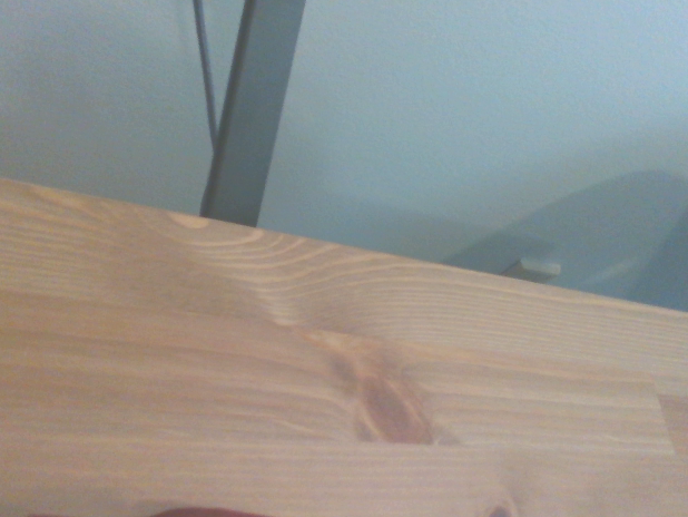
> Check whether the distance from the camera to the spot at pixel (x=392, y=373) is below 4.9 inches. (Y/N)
N
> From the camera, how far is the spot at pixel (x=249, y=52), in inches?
13.8
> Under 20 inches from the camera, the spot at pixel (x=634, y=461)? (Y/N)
Y
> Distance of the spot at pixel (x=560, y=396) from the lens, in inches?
13.1
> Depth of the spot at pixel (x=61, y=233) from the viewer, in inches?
9.7
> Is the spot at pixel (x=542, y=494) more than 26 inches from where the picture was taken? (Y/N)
N
